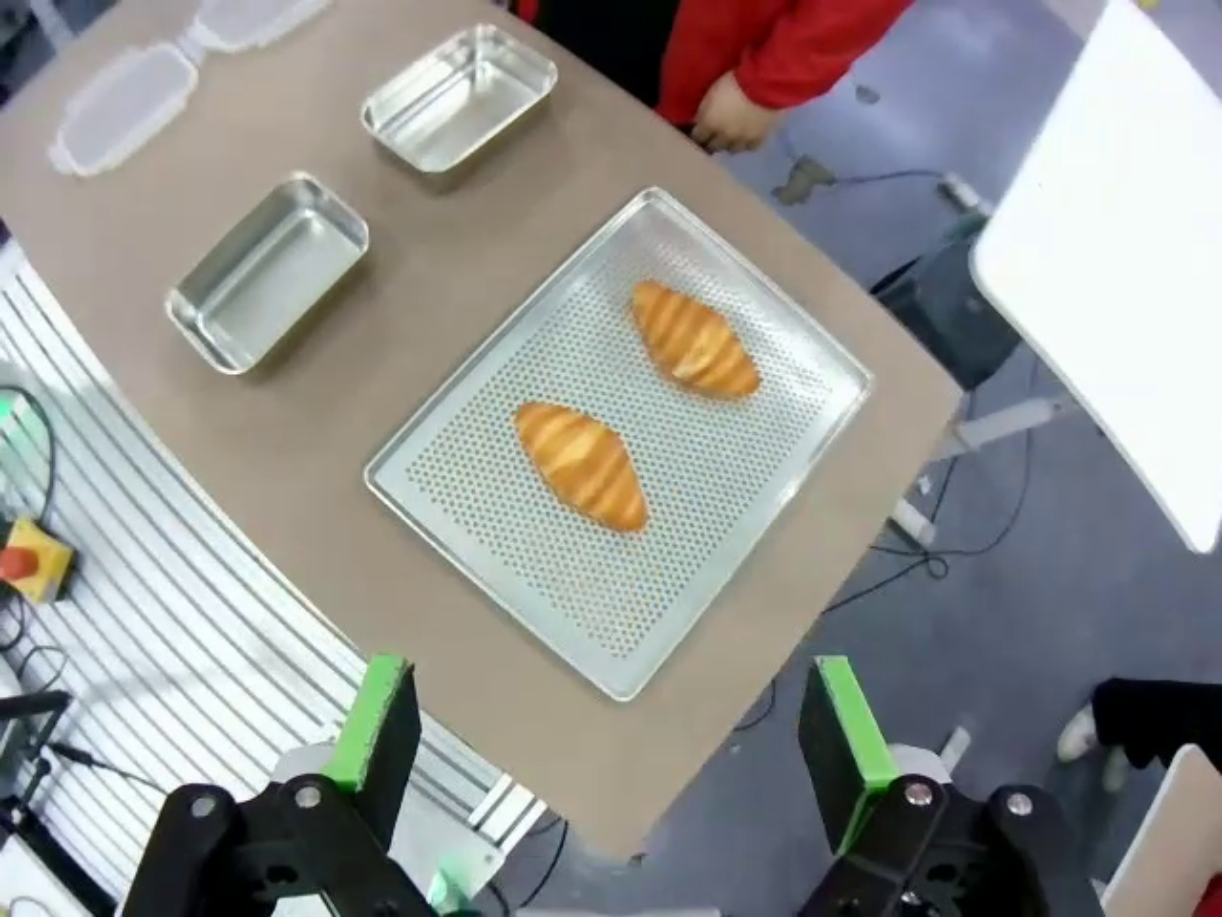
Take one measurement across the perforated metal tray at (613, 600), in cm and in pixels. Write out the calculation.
Actual span ≈ 30.6 cm
Edge pixels: (501, 327), (753, 545)
Apparent span = √((753 − 501)² + (545 − 327)²) = 333 px
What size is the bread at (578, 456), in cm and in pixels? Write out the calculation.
Actual span ≈ 14.6 cm
Edge pixels: (525, 403), (645, 523)
Apparent span = √((645 − 525)² + (523 − 403)²) = 170 px
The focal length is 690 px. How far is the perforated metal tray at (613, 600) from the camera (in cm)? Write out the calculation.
Distance from the camera = focal length × actual span / apparent span = 690 × 30.6 / 333 = 63.4 cm
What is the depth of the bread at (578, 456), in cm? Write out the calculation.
Distance from the camera = focal length × actual span / apparent span = 690 × 14.6 / 170 = 59.3 cm
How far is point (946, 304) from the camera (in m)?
1.261
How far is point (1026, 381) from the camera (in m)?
1.731
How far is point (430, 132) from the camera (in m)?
0.646
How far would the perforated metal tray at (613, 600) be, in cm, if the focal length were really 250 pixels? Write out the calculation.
Distance from the camera = focal length × actual span / apparent span = 250 × 30.6 / 333 = 23.0 cm
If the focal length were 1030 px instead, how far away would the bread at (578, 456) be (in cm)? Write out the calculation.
Distance from the camera = focal length × actual span / apparent span = 1030 × 14.6 / 170 = 88.5 cm
